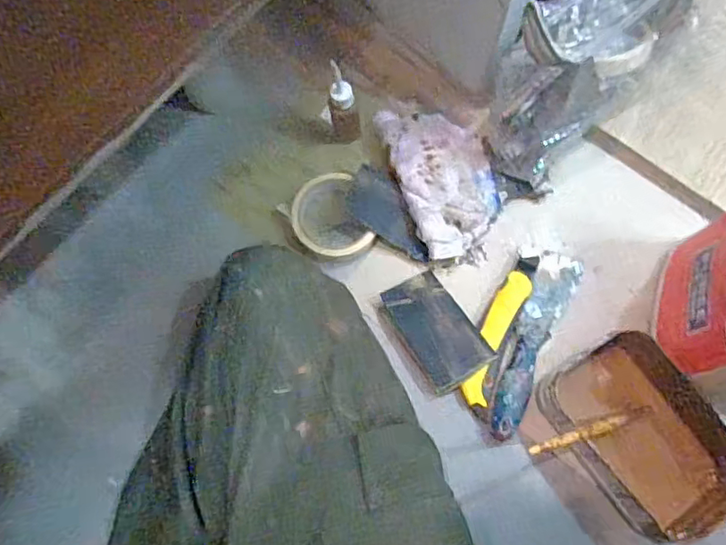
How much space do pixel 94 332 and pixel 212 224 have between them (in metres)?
0.179

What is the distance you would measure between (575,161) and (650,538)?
0.402 m

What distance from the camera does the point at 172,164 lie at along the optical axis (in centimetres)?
66.4

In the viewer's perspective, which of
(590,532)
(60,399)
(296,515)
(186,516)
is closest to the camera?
(296,515)

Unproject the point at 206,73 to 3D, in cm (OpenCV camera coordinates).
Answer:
(-17.4, -22.2, 64.8)

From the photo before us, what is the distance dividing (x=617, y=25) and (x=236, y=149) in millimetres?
417

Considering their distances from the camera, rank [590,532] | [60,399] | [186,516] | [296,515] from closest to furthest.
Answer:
[296,515], [186,516], [590,532], [60,399]

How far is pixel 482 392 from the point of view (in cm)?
58.0

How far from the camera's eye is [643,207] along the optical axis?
657 mm

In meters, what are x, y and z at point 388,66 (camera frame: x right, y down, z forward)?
(0.030, -0.244, 0.686)

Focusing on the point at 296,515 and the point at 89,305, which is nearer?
the point at 296,515

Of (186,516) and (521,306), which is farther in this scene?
(521,306)

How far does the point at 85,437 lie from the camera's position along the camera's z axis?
2.080 ft

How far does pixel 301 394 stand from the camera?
0.451 m

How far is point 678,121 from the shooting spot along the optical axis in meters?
0.660

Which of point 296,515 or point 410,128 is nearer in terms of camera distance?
point 296,515

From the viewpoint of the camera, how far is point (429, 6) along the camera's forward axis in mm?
648

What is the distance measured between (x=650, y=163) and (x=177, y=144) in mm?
537

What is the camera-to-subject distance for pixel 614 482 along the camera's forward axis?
56.9 centimetres

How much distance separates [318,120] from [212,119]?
12.1 cm

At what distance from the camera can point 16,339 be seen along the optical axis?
618 millimetres

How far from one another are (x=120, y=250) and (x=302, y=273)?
0.270m

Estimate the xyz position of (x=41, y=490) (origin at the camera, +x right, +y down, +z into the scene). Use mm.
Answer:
(-337, 228, 607)
